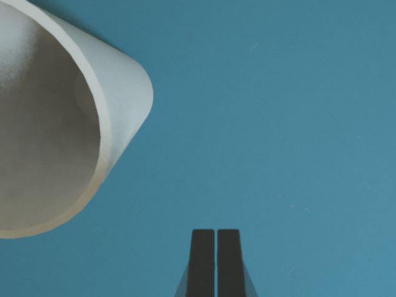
Query: What depth would a depth sensor at the camera report for pixel <198, 152> (cm)?
Result: Depth: 19.8cm.
Query: For the cup located at <37, 117> and pixel <165, 231>, which is farther from the camera?
Result: I'd go with pixel <165, 231>.
Query: From where the camera stands, is pixel <143, 228> or pixel <147, 34> closer?
Result: The nearer one is pixel <147, 34>.
Query: What's the depth to pixel <318, 32> (cm)?
Result: 17.1cm or so.
Query: please estimate depth for pixel <300, 14>
I need it in cm.
Result: I'd say 16.9cm.
Query: the depth at pixel <291, 34> (cm)?
Result: Depth: 17.2cm.
Query: how far between the cup located at <37, 117> and pixel <300, 14>
I need it in cm.
Result: Estimated: 16.3cm.
